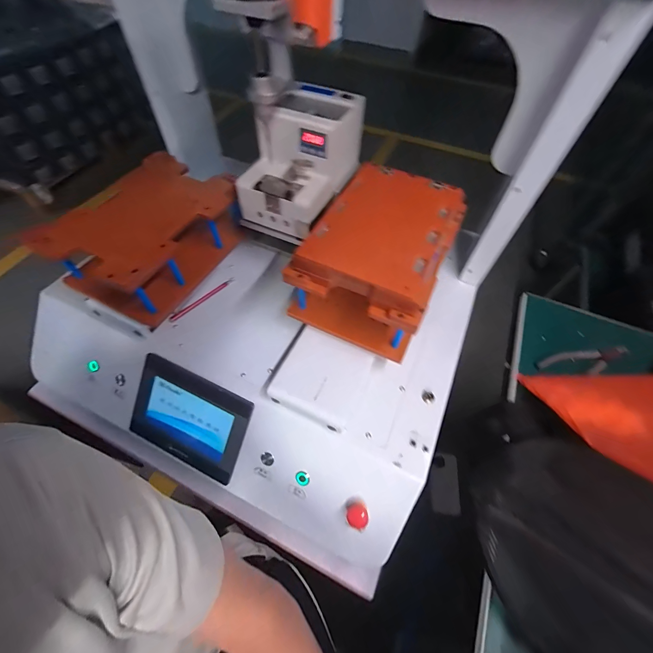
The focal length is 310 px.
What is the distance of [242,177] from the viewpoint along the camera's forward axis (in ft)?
1.615

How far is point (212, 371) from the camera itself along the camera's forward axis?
0.487 meters

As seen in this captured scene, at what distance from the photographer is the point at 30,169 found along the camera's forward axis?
159.9 cm

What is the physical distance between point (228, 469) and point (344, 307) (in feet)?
1.010

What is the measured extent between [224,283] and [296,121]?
29.1 cm

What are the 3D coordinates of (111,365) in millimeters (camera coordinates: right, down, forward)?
(-371, 67, 534)

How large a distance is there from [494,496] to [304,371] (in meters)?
0.289

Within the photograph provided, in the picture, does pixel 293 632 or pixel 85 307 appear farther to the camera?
pixel 85 307

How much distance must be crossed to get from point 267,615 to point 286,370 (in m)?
0.263

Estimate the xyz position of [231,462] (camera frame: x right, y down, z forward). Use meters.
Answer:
(-0.146, 0.210, 0.477)

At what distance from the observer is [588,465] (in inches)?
13.81

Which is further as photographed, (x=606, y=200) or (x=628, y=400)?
(x=606, y=200)

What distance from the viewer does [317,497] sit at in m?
0.448

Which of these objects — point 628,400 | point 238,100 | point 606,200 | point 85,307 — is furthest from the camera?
point 606,200

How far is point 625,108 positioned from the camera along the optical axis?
1.208 m

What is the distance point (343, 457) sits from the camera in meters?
0.439

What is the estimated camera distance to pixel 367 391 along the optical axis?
1.513 feet

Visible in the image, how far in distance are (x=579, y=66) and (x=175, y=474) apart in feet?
2.609

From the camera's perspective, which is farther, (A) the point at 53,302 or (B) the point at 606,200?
(B) the point at 606,200

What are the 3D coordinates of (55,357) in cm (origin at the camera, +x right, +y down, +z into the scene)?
(-48.7, 5.5, 55.6)

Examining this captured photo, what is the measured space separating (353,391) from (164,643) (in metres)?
0.349

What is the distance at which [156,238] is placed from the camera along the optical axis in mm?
446

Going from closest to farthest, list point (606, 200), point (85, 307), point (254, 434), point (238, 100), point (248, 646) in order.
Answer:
1. point (248, 646)
2. point (254, 434)
3. point (85, 307)
4. point (238, 100)
5. point (606, 200)
